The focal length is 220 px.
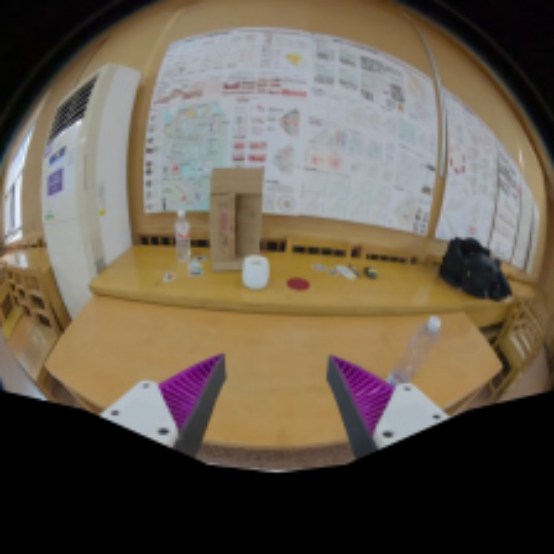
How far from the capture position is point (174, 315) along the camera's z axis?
671mm

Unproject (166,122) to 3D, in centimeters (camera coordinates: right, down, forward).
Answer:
(-57.0, -79.4, 78.3)

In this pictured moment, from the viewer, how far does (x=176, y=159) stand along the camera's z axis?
0.896m

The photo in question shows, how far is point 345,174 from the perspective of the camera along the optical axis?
959mm

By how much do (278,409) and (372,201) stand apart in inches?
41.30

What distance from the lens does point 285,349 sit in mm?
598

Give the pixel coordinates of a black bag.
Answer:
[473,268]

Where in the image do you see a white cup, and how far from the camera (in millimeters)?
(255,273), 731 millimeters

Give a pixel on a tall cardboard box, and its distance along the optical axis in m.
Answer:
[236, 218], 0.912 m

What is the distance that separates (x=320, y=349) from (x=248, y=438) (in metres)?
0.340

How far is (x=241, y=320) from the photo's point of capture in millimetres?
695

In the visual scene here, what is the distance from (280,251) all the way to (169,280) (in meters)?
0.609

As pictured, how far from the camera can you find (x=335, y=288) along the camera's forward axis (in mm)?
834

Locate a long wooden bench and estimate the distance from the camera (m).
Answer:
[347, 293], 0.813 m

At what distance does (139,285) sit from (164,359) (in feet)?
1.212

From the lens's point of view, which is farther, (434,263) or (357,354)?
(434,263)

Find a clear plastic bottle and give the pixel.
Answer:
(181,243)

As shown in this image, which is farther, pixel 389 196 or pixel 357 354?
pixel 389 196

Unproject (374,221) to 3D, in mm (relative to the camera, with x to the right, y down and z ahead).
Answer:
(533, -301, 1077)

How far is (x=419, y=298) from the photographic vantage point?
2.683 ft

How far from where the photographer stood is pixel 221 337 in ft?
2.021

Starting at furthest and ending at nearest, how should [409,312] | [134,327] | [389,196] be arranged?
[389,196] → [409,312] → [134,327]
